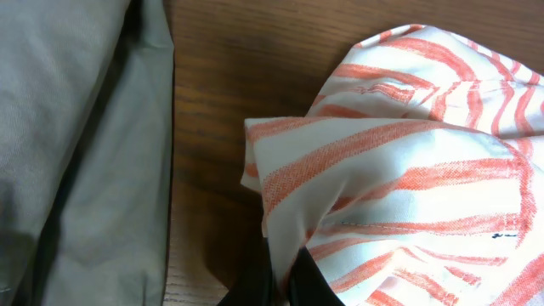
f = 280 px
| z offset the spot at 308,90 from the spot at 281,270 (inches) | 4.6 |
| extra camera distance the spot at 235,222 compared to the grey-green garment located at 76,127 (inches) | 1.4 |
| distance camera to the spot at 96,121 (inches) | 5.8 |
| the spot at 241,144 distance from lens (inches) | 6.7 |
